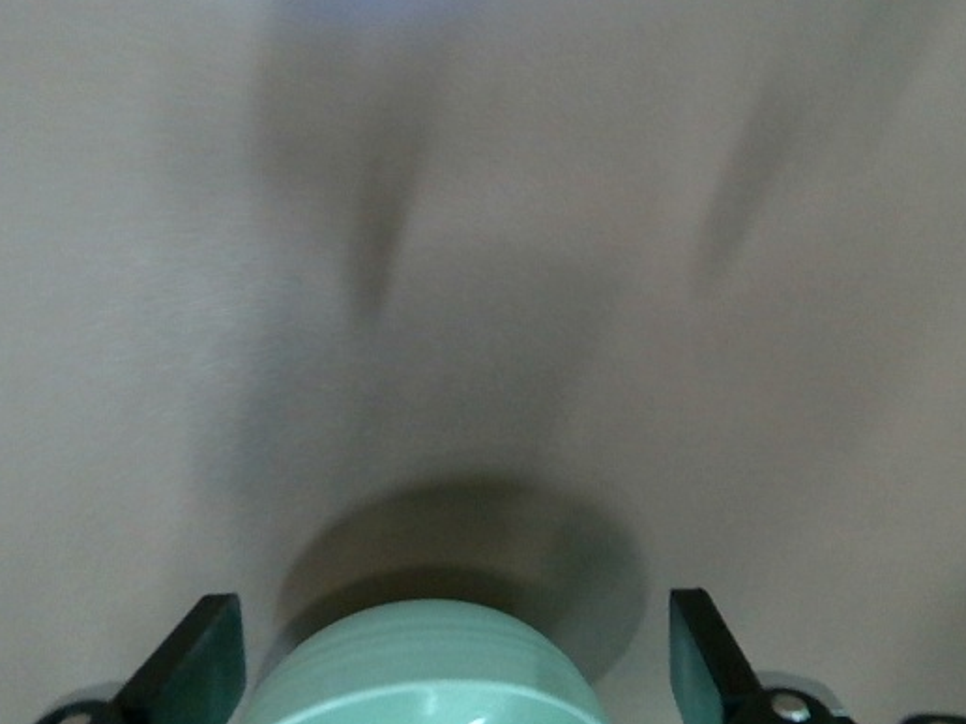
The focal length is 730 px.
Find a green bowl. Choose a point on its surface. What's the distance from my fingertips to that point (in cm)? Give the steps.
Where the fingertips would meet: pixel (460, 599), depth ≈ 16.4 cm
Green bowl: pixel (489, 711), depth ≈ 26.0 cm
Ahead = object depth − fingertip depth = 26.0 − 16.4 = 9.6 cm
Right of the fingertips ≈ 0.4 cm
Down from the fingertips ≈ 7.6 cm
Total distance = √(ahead² + right² + down²) = √(9.6² + 0.4² + 7.6²) = 12.3 cm
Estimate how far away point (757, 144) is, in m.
0.196
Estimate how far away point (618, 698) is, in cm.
30.0
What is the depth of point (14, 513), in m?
0.220
